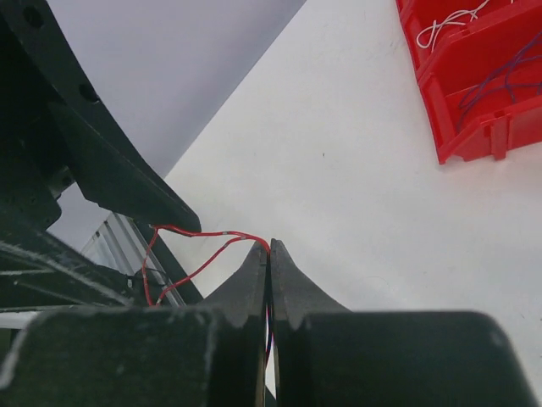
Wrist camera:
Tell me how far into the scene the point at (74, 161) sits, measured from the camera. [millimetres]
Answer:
Estimated at 164 millimetres.
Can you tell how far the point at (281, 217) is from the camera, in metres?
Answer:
Roughly 0.469 metres from the viewpoint.
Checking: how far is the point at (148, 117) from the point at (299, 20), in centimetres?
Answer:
My estimate is 36.2 centimetres.
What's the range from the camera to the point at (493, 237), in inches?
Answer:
I'd estimate 12.6 inches.
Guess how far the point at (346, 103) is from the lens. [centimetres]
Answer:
It's about 49.7 centimetres away.
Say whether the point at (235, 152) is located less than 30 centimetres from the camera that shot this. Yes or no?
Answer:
no
